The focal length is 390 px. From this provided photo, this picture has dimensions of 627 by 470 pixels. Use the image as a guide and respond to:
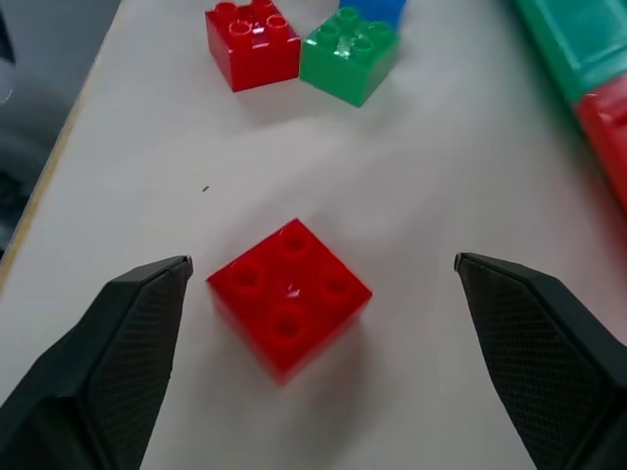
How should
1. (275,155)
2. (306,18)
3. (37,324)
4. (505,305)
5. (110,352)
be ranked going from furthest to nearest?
(306,18)
(275,155)
(37,324)
(505,305)
(110,352)

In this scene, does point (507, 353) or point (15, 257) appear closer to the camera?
point (507, 353)

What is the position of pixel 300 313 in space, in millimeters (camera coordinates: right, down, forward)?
(-2, 22, 102)

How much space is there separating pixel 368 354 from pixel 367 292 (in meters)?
0.023

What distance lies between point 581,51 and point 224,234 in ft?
0.520

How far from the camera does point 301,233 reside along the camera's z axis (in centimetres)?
11.4

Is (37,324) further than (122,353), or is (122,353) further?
(37,324)

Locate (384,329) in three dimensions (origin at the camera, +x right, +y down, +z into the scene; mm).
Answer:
(24, 31, 121)

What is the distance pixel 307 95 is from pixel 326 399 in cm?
12.9

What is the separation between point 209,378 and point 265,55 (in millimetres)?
131

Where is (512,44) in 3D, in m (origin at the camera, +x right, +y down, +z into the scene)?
(0.111, -0.100, 0.207)

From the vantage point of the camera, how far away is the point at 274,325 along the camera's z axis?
10.0cm

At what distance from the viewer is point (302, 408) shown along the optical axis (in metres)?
0.108

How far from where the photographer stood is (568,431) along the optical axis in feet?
0.205

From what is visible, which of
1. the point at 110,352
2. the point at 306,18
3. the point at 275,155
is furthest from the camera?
the point at 306,18

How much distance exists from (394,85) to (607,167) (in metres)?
0.094

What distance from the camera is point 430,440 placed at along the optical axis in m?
0.106

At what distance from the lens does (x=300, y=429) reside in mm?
105

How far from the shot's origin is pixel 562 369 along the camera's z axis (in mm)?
64

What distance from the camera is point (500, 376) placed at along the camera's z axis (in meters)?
0.083

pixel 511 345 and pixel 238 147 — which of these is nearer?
pixel 511 345

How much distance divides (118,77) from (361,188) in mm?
120

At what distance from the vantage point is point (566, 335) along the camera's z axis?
0.064 metres
